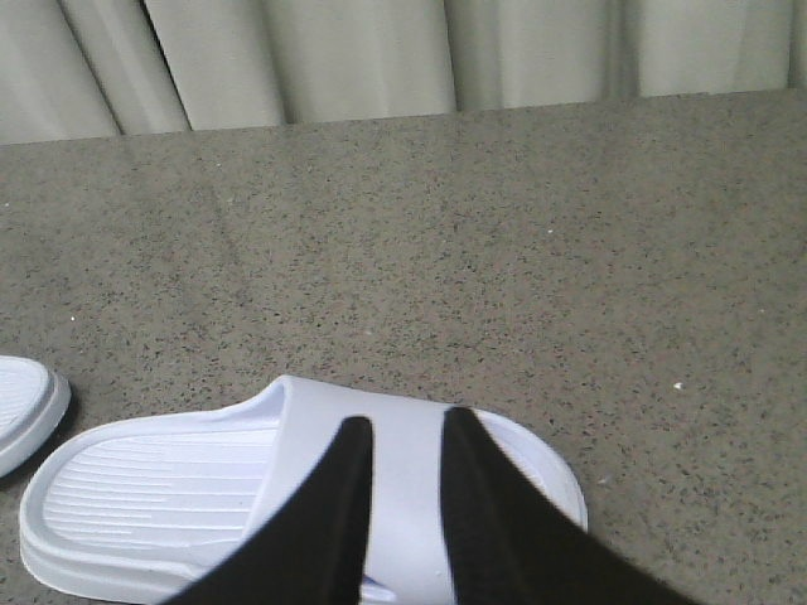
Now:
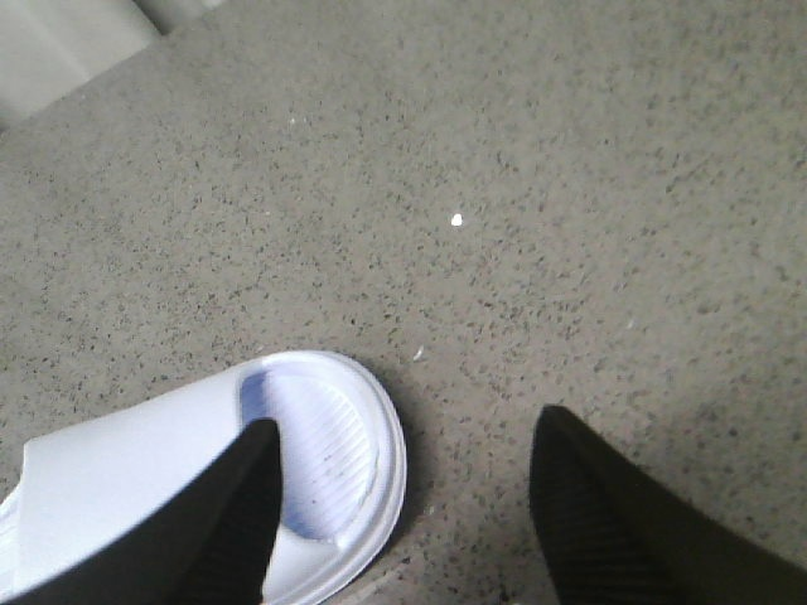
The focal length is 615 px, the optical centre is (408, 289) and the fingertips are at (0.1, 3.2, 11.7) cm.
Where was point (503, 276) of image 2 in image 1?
[708, 456]
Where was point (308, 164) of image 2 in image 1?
[553, 272]
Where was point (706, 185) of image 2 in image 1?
out of view
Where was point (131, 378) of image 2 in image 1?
[343, 366]
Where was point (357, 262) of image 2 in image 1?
[572, 374]
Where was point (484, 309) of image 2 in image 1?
[680, 474]
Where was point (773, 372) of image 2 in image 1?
out of view
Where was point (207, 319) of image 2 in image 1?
[422, 352]
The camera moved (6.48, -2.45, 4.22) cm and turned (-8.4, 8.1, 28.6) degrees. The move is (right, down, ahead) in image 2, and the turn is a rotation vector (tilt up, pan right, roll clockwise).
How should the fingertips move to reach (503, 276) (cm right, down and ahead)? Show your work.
In image 1: (708, 456)
Lens distortion: small
With the camera's turn undone = (708, 456) rotated by (8.4, -8.1, -28.6) degrees = (625, 228)
Disparity in x = 625 - 503 = 122 px
Pixels from centre = 625 - 408 = 217 px
Depth = (focal length × move right - pixels from centre × move ahead) / disparity = (615 × 6.48 - 217 × 4.22) / 122 = (3985.2 - 915.74) / 122 = 3069.46 / 122 = 25.2 cm
Right of the camera = (x - centre x) × depth / focal length = (503 - 408) × 25.2 / 615 = 3.9 cm
Down from the camera = (y - centre y) × depth / focal length = (276 - 289) × 25.2 / 615 = -0.5 cm
From the fingertips = (right, down, depth) - fingertips = (3.9, -0.5, 25.2) - (0.1, 3.2, 11.7) = (3.8, -3.7, 13.5) cm
Would the fingertips close on that exact spot? no
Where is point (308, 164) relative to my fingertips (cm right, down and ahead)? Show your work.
In image 1: (553, 272)
Lens distortion: small
With the camera's turn undone = (553, 272) rotated by (8.4, -8.1, -28.6) degrees = (421, 139)
Disparity in x = 421 - 308 = 113 px
Pixels from centre = 421 - 408 = 13 px
Depth = (focal length × move right - pixels from centre × move ahead) / disparity = (615 × 6.48 - 13 × 4.22) / 113 = (3985.2 - 54.86) / 113 = 3930.34 / 113 = 34.8 cm
Right of the camera = (x - centre x) × depth / focal length = (308 - 408) × 34.8 / 615 = -5.7 cm
Down from the camera = (y - centre y) × depth / focal length = (164 - 289) × 34.8 / 615 = -7.1 cm
From the fingertips = (right, down, depth) - fingertips = (-5.7, -7.1, 34.8) - (0.1, 3.2, 11.7) = (-5.8, -10.3, 23.1) cm
Would the fingertips close on that exact spot? no
